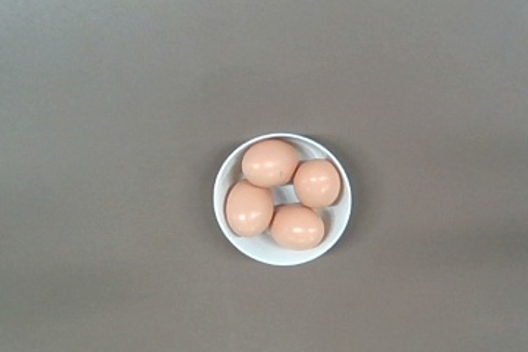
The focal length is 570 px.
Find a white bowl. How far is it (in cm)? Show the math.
Position in the image: (258, 248)
Edge pixels: (214, 199), (351, 199)
Size in the image = 351 - 214 = 137 px
Actual size: about 11.9 cm
Depth = focal length * actual size / size in the image = 570 * 11.9 / 137 = 49.5 cm
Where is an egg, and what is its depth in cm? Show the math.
Position in the image: (248, 209)
Edge pixels: (239, 234), (257, 187)
Size in the image = sqrt((257 - 239)^2 + (234 - 187)^2) = 50 px
Actual size: about 4.3 cm
Depth = focal length * actual size / size in the image = 570 * 4.3 / 50 = 49.0 cm
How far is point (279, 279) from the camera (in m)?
0.562
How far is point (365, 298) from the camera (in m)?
0.567
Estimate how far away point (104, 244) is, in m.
0.552
